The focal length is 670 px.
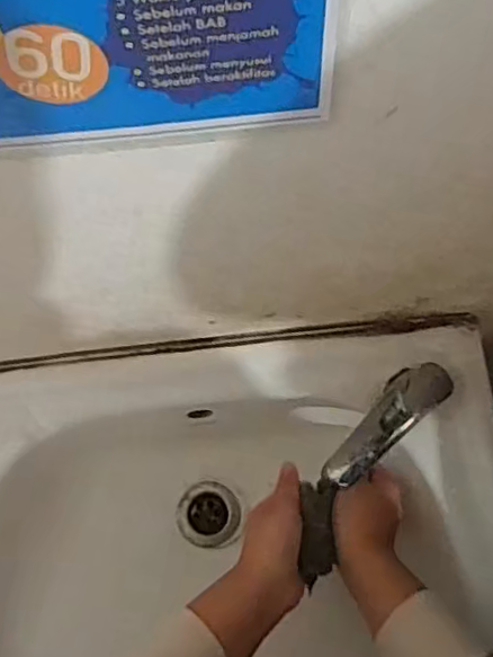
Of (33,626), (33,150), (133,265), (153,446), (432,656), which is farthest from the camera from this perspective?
(153,446)

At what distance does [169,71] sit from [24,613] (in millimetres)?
527

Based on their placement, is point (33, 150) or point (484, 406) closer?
point (33, 150)

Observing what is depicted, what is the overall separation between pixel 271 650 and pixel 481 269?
1.330ft

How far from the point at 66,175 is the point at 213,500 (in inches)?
18.55

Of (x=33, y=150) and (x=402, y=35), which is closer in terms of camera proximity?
(x=402, y=35)

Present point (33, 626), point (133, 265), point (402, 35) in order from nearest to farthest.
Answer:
point (402, 35), point (133, 265), point (33, 626)

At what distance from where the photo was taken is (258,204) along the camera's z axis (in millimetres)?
357

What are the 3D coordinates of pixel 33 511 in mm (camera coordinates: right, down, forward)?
(-195, 168, 616)

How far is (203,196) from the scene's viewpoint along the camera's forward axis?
0.344 m

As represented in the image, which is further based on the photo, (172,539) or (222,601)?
(172,539)

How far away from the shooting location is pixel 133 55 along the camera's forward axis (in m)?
0.246

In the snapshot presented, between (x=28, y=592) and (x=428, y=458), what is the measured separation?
0.380 m

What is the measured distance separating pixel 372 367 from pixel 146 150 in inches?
13.10

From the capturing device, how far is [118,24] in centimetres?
23.2

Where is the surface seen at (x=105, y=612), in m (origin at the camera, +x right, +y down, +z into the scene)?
(-0.136, 0.274, 0.644)

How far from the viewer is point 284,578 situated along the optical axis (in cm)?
50.6

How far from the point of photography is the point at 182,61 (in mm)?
251

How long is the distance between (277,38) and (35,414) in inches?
17.93

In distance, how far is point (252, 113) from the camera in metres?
0.281

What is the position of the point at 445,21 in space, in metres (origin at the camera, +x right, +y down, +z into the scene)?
(0.074, -0.114, 0.252)

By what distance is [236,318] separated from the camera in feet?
1.735

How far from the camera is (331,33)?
0.800ft
